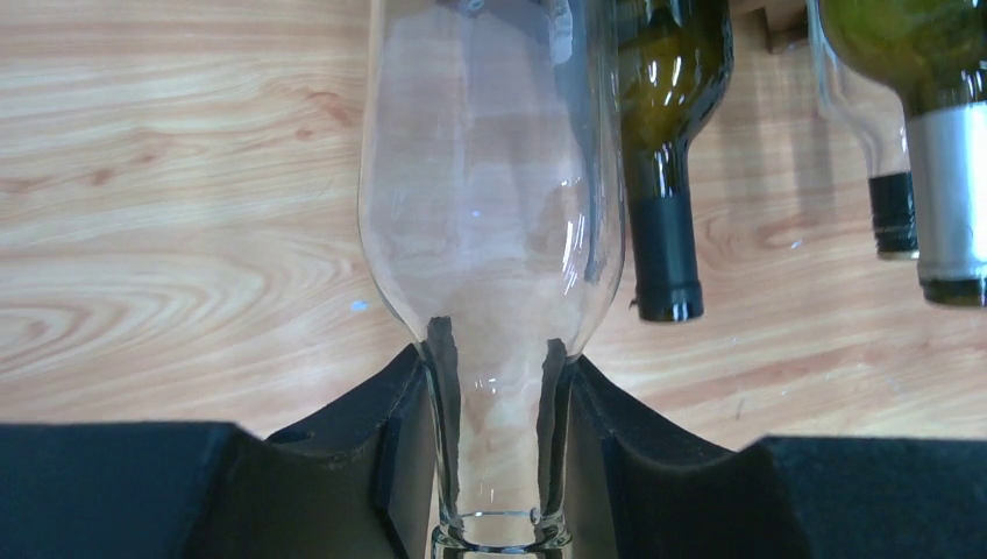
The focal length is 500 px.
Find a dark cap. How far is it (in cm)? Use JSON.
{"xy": [669, 290], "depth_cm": 22.1}
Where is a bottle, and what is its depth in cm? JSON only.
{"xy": [673, 32], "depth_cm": 20.1}
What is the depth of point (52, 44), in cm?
23.4
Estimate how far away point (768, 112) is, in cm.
33.3
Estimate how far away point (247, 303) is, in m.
0.260
